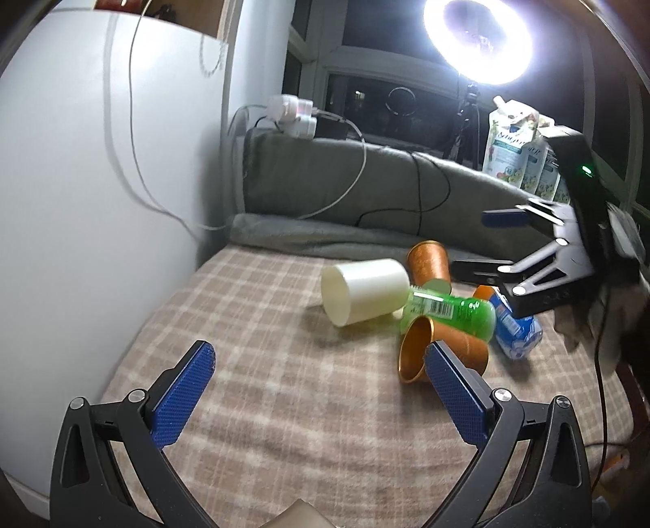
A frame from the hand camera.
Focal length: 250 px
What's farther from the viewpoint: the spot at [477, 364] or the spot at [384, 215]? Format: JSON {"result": "spot at [384, 215]"}
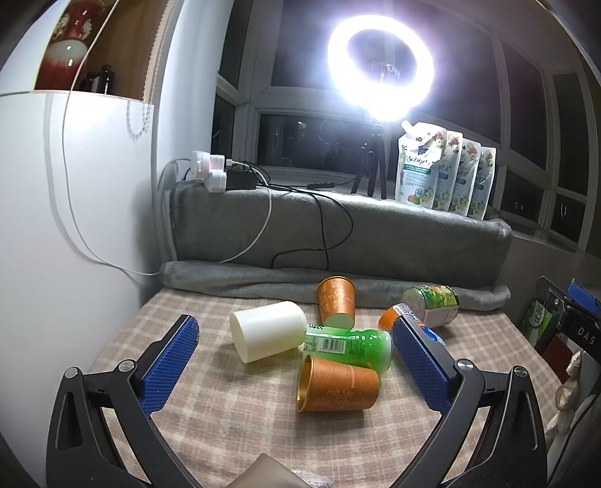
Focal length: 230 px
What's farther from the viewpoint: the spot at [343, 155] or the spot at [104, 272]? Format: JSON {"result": "spot at [343, 155]"}
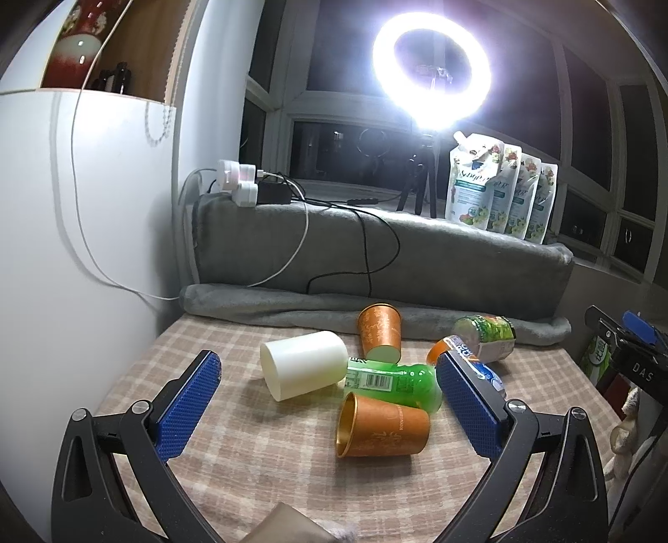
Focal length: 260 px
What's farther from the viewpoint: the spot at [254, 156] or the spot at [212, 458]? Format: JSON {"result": "spot at [254, 156]"}
